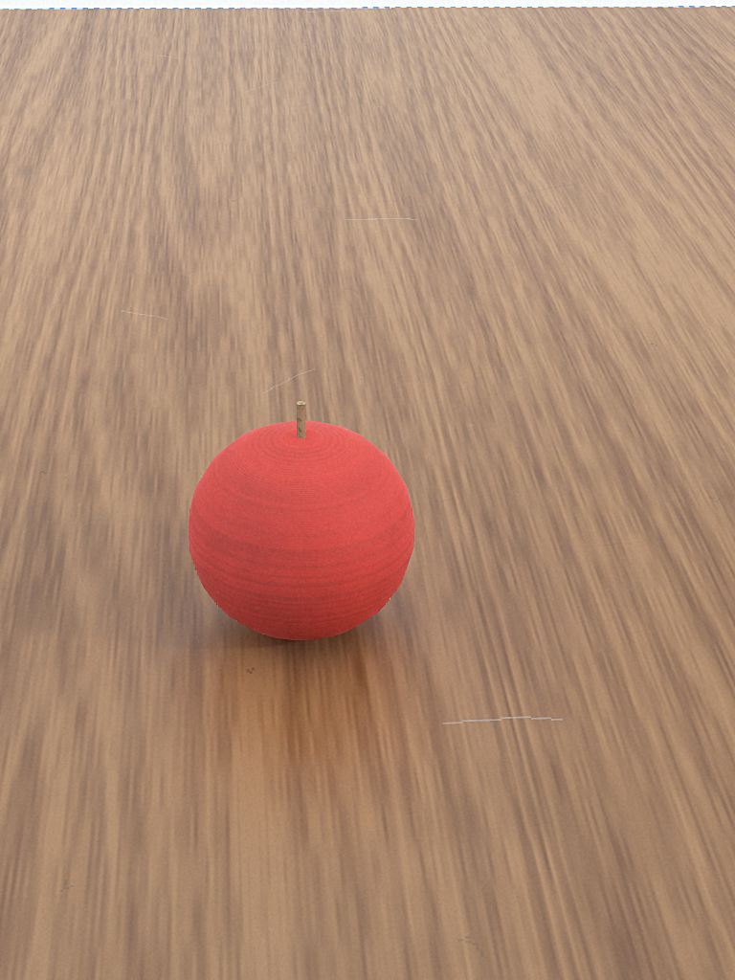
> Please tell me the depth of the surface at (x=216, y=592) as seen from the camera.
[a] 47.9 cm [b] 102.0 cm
[a]
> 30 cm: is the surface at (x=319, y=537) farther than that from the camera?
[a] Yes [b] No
[a]
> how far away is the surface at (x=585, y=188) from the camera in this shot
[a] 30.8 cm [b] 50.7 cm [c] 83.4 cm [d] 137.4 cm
[c]
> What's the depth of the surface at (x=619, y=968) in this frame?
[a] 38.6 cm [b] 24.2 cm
[a]
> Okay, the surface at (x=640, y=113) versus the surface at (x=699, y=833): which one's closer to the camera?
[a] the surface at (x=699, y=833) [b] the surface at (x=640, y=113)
[a]
